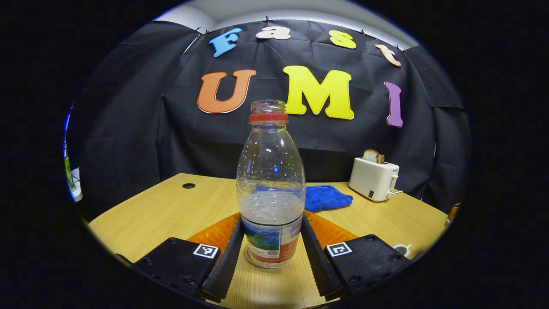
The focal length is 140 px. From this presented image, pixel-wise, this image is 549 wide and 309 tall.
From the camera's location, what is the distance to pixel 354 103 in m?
0.506

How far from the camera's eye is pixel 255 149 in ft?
0.302

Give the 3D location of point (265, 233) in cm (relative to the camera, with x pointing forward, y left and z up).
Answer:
(8.9, 0.7, -6.8)

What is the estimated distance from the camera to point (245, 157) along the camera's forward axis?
0.309 ft

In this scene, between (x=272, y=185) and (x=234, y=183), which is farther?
(x=234, y=183)

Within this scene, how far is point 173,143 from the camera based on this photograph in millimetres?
559

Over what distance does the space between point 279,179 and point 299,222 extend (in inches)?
1.96

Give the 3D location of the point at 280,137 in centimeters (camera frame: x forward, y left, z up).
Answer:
(9.5, -0.5, 1.5)

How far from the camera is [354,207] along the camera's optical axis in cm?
34.5

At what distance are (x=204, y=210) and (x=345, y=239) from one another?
338 mm

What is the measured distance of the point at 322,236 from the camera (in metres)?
0.081

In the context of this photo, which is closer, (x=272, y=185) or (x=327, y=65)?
(x=272, y=185)

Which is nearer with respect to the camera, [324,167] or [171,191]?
[171,191]

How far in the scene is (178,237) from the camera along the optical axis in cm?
17.0

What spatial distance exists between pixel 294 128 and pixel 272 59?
1.369 ft

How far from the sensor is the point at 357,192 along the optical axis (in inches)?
17.88

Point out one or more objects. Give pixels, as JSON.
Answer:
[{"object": "water bottle", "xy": [271, 188]}]

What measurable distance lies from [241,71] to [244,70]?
0.015 meters
